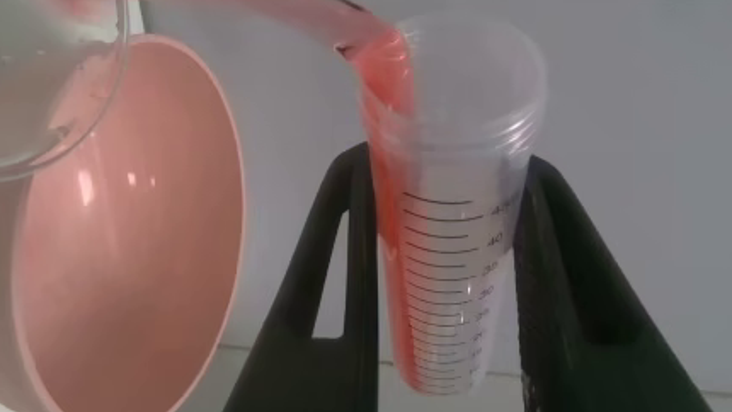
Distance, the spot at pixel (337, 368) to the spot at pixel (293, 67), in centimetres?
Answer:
25.9 cm or so.
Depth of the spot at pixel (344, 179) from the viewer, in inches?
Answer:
Roughly 4.5 in from the viewpoint.
